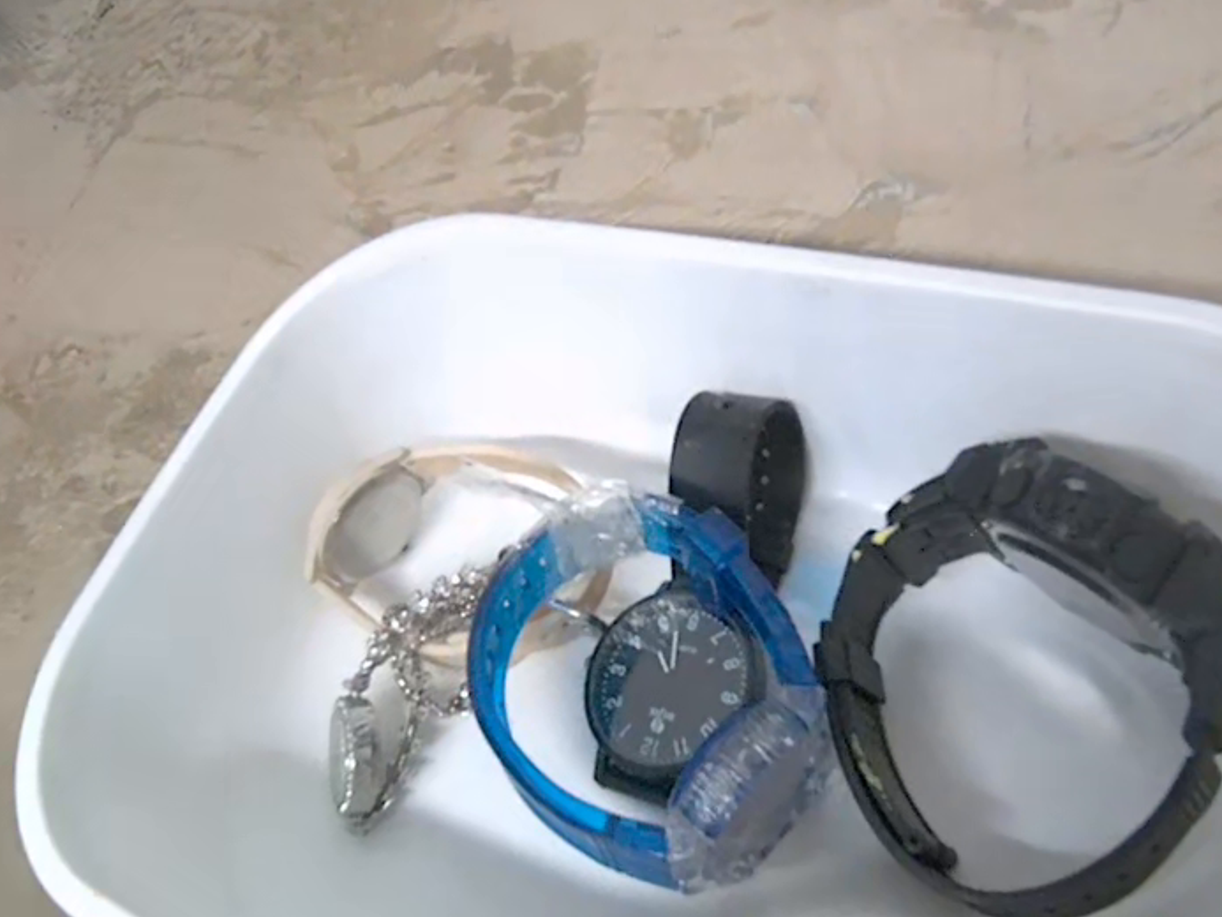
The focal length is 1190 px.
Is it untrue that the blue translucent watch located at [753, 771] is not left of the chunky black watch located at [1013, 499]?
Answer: yes
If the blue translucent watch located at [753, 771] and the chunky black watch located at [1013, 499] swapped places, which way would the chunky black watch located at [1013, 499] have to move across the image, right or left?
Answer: left
